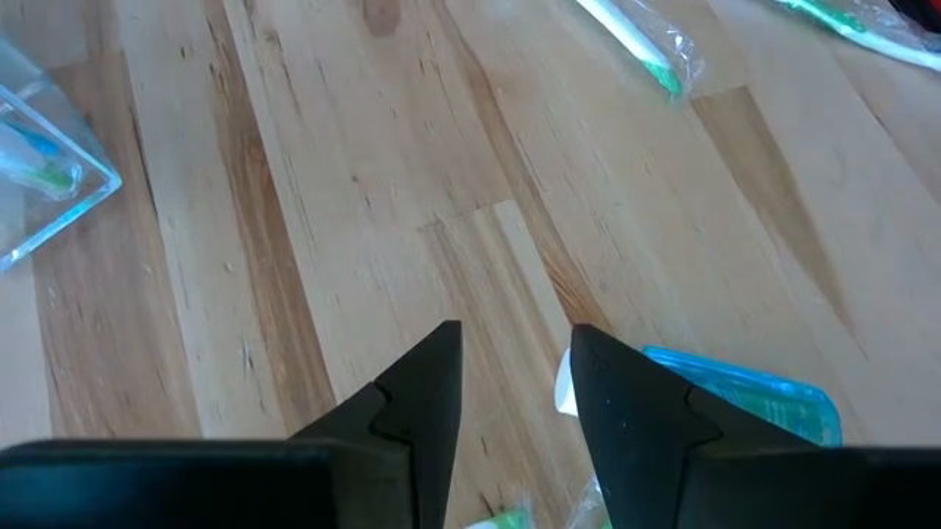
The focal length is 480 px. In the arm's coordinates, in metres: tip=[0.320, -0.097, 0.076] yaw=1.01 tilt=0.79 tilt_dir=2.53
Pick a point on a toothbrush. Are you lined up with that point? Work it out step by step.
Toothbrush: pixel (868, 37)
Going straight down, the gripper lands at: (492, 401)
Offset right in the picture ≈ 0.184 m
Offset up in the picture ≈ 0.172 m
Picture right, in the arm's axes = (cos(yaw), sin(yaw)) = (cos(1.01), sin(1.01)) = (0.532, 0.847)
Picture up, in the arm's axes = (-sin(yaw), cos(yaw)) = (-0.847, 0.532)
Move = offset right · picture right + offset up · picture up = 0.184 · (0.532, 0.847) + 0.172 · (-0.847, 0.532) = (-0.048, 0.247) m
Target = tip + move = (0.320, -0.097) + (-0.048, 0.247) = (0.272, 0.150) m
Distance to move = √((-0.048)² + 0.247²) = 0.252 m
Lined up (within 0.02 m)? 0.252 ≥ 0.02, so no
